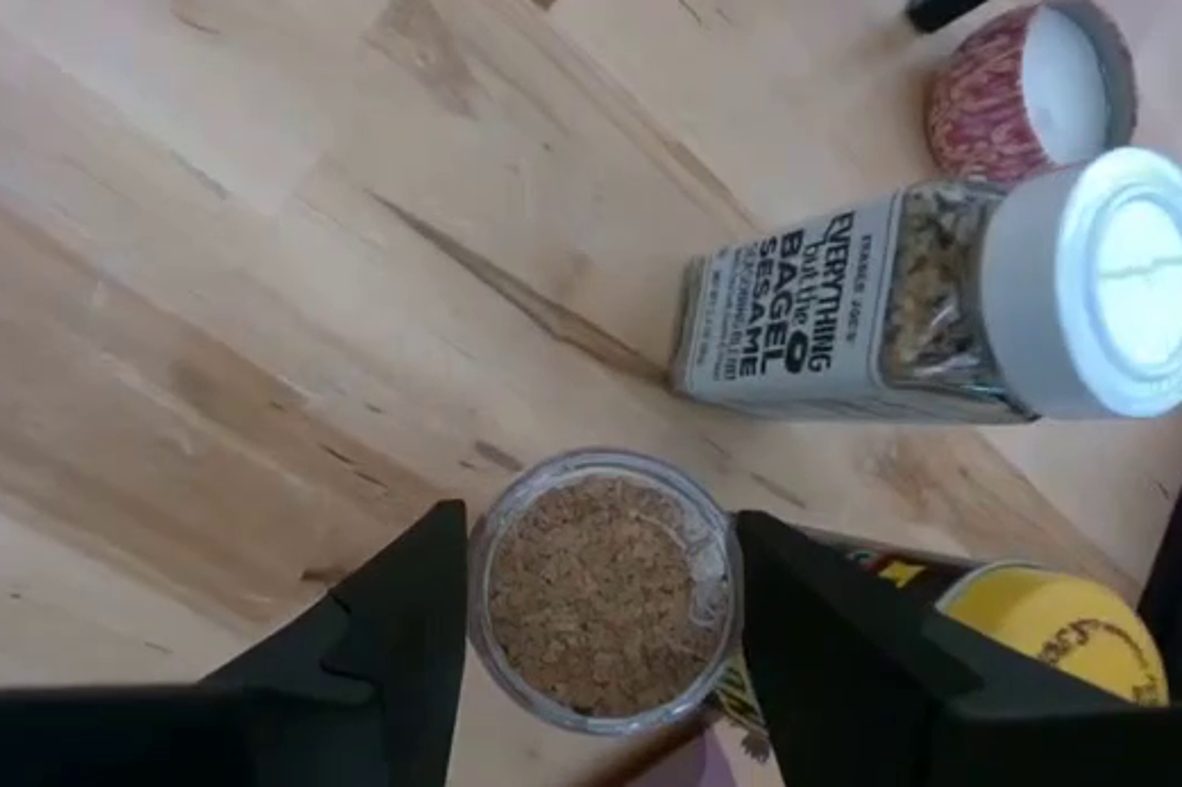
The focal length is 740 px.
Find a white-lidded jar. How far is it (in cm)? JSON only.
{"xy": [969, 302], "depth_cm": 12.3}
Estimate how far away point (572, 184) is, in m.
0.198
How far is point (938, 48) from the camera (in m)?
0.251
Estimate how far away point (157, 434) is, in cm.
15.9
